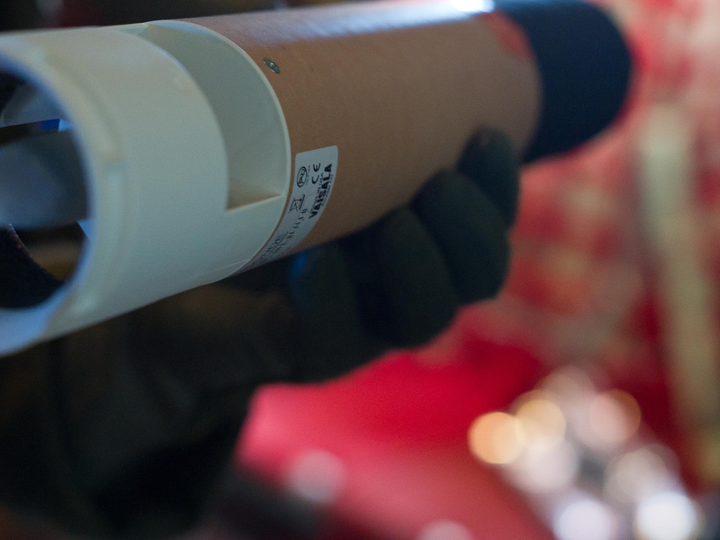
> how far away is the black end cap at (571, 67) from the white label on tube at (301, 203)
17.1 centimetres
